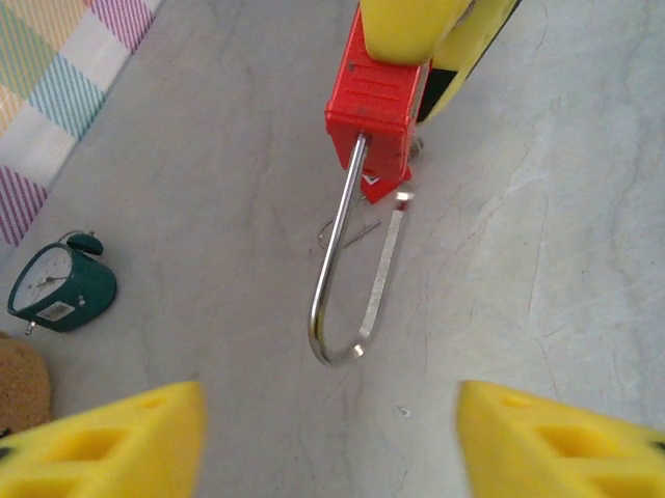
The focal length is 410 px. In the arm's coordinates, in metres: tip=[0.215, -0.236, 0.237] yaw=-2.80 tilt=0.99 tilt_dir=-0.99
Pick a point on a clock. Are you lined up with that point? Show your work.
Clock: pixel (63, 289)
Spot straight below the gripper: (441, 446)
Gap right in the image ≈ -0.328 m
Gap up in the image ≈ 0.140 m
Image right, in the arm's axes = (cos(yaw), sin(yaw)) = (cos(-2.80), sin(-2.80)) = (-0.942, -0.335)
Image up, in the arm's axes = (-sin(yaw), cos(yaw)) = (0.335, -0.942)
Move = gap right × image right + gap up × image up = -0.328 × (-0.942, -0.335) + 0.140 × (0.335, -0.942) = (0.356, -0.022) m
Target = tip + move = (0.215, -0.236) + (0.356, -0.022) = (0.571, -0.258) m
Length of the move = √(0.356² + (-0.022)²) = 0.357 m
Lined up (within 0.02 m)? 0.357 ≥ 0.02, so no
